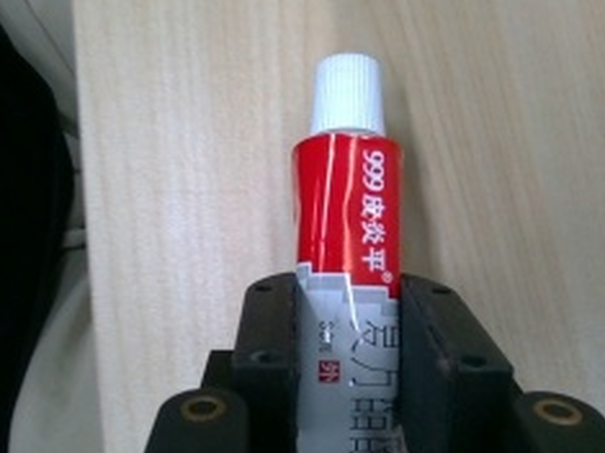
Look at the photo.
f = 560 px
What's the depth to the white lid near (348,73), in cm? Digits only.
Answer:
9.1
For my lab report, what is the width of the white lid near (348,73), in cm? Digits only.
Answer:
1.1
